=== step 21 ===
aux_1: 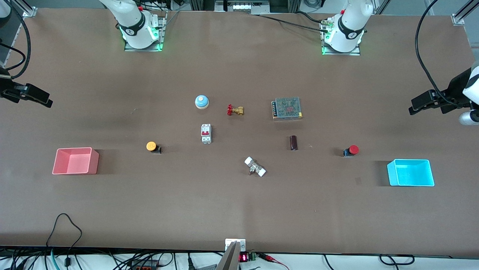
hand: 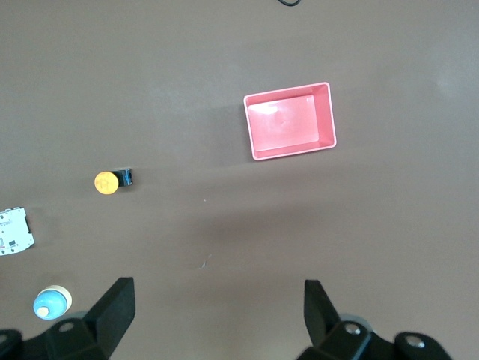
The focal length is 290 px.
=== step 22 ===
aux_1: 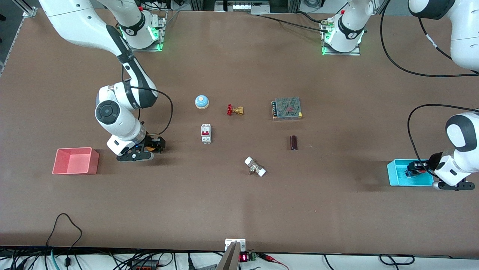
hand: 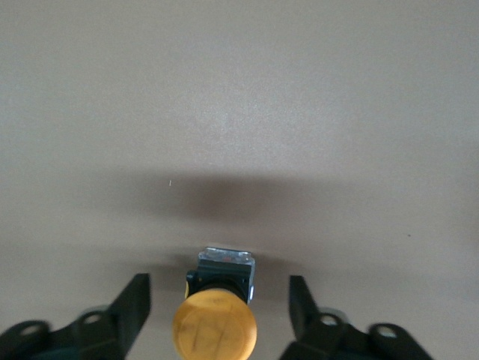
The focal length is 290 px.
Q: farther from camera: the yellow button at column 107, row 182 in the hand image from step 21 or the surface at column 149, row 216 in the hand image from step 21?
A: The surface at column 149, row 216 in the hand image from step 21 is further away.
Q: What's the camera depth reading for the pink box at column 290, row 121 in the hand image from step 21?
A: The depth is 550 mm.
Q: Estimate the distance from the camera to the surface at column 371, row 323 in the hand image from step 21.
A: Close to 628 mm.
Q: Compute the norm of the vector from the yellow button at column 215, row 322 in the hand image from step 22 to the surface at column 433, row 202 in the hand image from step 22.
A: About 170 mm.
